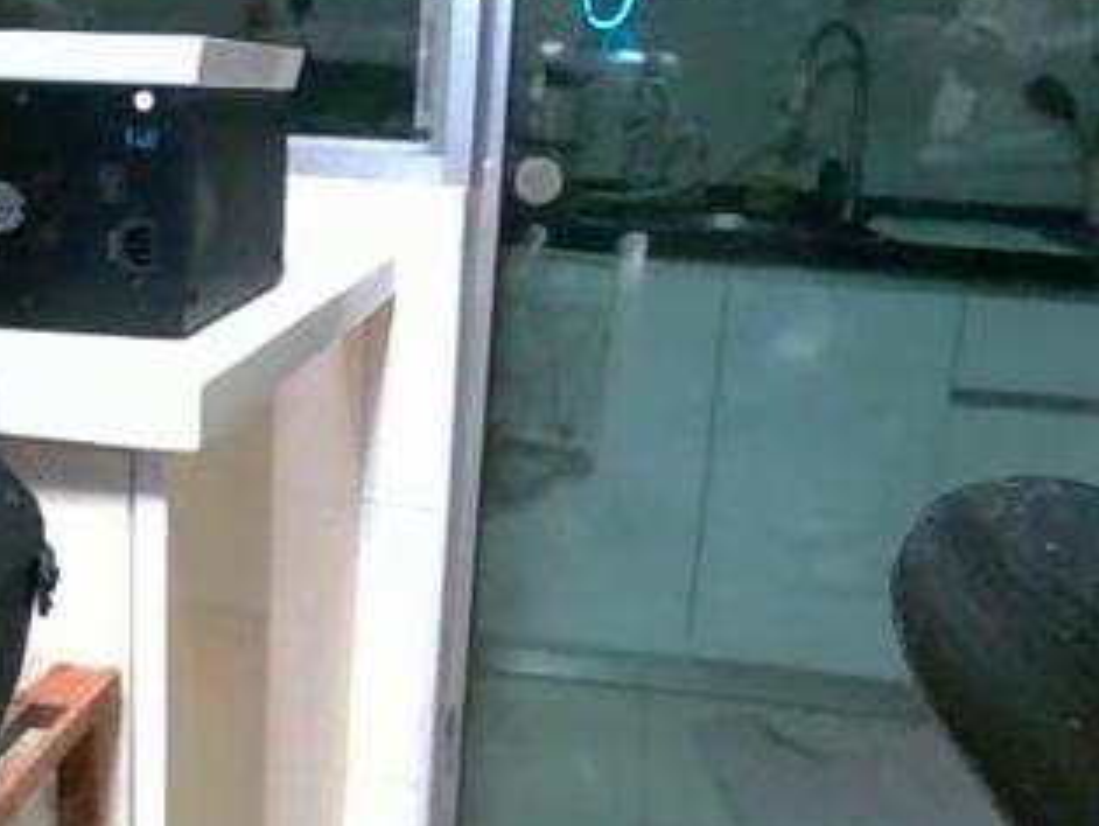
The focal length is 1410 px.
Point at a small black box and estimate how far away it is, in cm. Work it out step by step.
Position in the image: (113, 211)
Edges: (101, 330), (112, 85)
Apparent size = √((112 - 101)² + (330 - 85)²) = 245 px
Actual size ≈ 13.0 cm
Depth = focal length · actual size / apparent size = 1410 · 13.0 / 245 = 74.8 cm
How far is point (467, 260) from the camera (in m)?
1.087
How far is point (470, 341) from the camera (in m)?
1.123
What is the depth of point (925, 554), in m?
0.097
